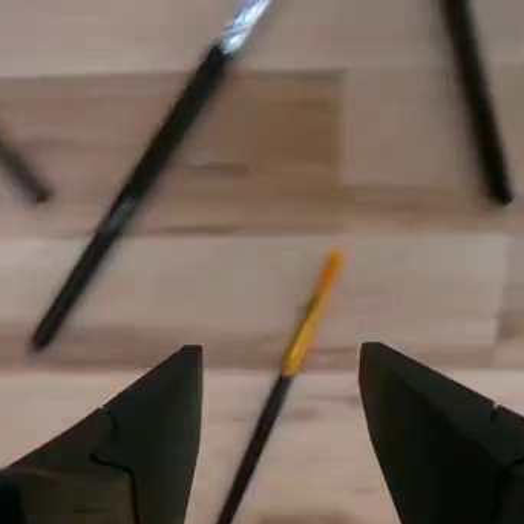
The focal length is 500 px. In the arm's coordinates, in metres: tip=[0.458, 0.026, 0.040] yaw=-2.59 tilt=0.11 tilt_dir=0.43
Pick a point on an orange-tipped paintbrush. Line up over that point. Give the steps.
Orange-tipped paintbrush: pixel (308, 313)
Spot straight below the gripper: (294, 293)
Error right in the image ≈ 0.004 m
Error up in the image ≈ -0.006 m
Image right, in the arm's axes = (cos(yaw), sin(yaw)) = (cos(-2.59), sin(-2.59)) = (-0.852, -0.524)
Image up, in the arm's axes = (-sin(yaw), cos(yaw)) = (0.524, -0.852)
Move = error right * image right + error up * image up = 0.004 * (-0.852, -0.524) + (-0.006) * (0.524, -0.852) = (-0.007, 0.003) m
New position = tip + move = (0.458, 0.026) + (-0.007, 0.003) = (0.451, 0.029) m
Distance to move = sqrt((-0.007)^2 + 0.003^2) = 0.008 m
Lined up already (within 0.02 m)? 0.008 < 0.02, so yes
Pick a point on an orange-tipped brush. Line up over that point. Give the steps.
Orange-tipped brush: pixel (288, 370)
Spot straight below the gripper: (294, 293)
Error right in the image ≈ 0.000 m
Error up in the image ≈ -0.026 m
Image right, in the arm's axes = (cos(yaw), sin(yaw)) = (cos(-2.59), sin(-2.59)) = (-0.852, -0.524)
Image up, in the arm's axes = (-sin(yaw), cos(yaw)) = (0.524, -0.852)
Move = error right * image right + error up * image up = 0.000 * (-0.852, -0.524) + (-0.026) * (0.524, -0.852) = (-0.014, 0.022) m
New position = tip + move = (0.458, 0.026) + (-0.014, 0.022) = (0.444, 0.048) m
Distance to move = sqrt((-0.014)^2 + 0.022^2) = 0.026 m
Lined up already (within 0.02 m)? 0.026 >= 0.02, so no
